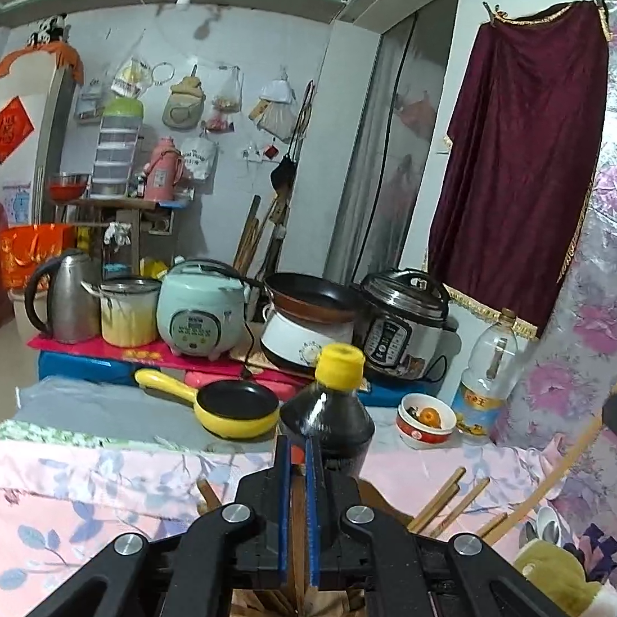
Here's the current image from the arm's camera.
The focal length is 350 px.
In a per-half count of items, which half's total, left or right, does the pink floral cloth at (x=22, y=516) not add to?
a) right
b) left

a

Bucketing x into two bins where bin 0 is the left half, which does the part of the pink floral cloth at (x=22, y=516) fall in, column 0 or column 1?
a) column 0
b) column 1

a

